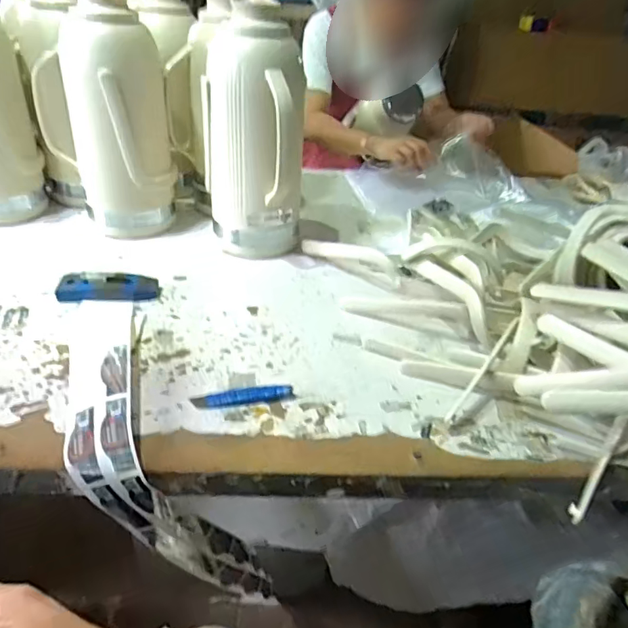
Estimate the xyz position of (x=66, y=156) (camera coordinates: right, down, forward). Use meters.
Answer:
(-0.415, -0.265, 0.839)

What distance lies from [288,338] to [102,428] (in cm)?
26.4

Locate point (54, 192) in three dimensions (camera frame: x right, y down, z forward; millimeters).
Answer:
(-502, -234, 969)

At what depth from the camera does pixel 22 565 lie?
1162 mm

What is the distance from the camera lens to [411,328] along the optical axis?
2.420 feet

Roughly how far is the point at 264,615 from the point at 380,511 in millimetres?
360

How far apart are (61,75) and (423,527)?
0.893 m

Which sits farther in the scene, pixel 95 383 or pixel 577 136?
pixel 577 136

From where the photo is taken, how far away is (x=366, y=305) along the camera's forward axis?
76.9 cm

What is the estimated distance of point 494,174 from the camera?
1.120m

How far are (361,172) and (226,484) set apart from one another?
882 mm

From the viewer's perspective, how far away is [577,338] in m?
0.545

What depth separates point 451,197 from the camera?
1.181 metres

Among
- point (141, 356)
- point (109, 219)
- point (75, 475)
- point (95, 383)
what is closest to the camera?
point (75, 475)

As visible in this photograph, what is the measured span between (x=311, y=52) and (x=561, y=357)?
1.047 m

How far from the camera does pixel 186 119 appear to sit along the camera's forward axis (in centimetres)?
90.3

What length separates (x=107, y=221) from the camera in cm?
88.5

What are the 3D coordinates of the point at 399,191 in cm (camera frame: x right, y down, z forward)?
(17.8, -25.6, 104.8)

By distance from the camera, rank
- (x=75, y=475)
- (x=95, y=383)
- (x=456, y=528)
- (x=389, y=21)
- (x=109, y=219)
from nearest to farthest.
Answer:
(x=75, y=475) < (x=95, y=383) < (x=456, y=528) < (x=109, y=219) < (x=389, y=21)

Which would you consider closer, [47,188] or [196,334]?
[196,334]

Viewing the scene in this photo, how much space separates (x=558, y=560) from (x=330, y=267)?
546 millimetres

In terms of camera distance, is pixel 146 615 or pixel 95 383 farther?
pixel 146 615

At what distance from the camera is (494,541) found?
73.6cm
